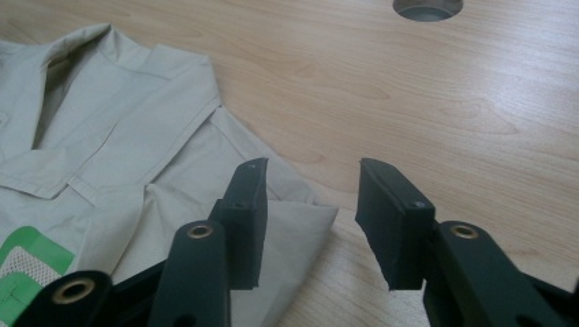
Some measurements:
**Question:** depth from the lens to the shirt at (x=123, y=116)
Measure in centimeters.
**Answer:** 18.9 centimeters.

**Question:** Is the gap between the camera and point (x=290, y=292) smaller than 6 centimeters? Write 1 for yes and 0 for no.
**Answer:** 0

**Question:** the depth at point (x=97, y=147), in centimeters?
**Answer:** 17.5 centimeters.

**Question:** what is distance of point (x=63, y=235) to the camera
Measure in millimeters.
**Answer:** 144 millimeters.

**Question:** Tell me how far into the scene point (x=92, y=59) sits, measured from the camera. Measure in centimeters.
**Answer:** 23.1 centimeters.

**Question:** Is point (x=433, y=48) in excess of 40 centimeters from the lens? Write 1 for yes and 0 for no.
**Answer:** 0

